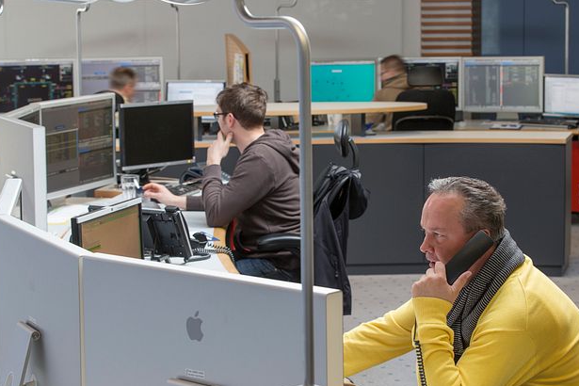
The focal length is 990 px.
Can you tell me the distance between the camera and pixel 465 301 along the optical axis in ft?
6.67

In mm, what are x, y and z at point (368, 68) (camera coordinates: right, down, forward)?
(605, -955, 7594)

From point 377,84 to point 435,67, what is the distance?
462mm

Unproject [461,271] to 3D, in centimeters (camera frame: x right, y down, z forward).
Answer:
(35, 16, 202)

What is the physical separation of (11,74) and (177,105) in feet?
9.40

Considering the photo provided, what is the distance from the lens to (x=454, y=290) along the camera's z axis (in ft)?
6.61

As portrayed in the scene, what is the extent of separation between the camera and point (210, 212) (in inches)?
155

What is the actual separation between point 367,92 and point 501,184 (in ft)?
6.99

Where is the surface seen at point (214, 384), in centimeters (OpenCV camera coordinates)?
(-10, 27, 138)

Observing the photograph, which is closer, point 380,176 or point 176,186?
point 176,186

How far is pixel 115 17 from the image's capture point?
28.3 ft

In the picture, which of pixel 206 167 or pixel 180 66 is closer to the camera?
pixel 206 167

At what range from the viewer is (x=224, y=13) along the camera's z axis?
8762mm

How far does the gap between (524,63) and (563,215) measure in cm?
236

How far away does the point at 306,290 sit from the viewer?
1.25 metres

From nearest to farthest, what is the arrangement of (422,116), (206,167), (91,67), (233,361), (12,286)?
(233,361)
(12,286)
(206,167)
(422,116)
(91,67)

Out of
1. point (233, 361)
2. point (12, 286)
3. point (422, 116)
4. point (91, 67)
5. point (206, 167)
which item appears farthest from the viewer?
point (91, 67)

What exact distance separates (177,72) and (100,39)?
28.5 inches

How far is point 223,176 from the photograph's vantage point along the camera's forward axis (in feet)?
15.8

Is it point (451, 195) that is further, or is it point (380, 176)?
point (380, 176)

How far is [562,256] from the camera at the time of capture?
5691 mm

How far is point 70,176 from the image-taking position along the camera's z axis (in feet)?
13.4

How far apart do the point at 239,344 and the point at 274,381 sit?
0.07 meters
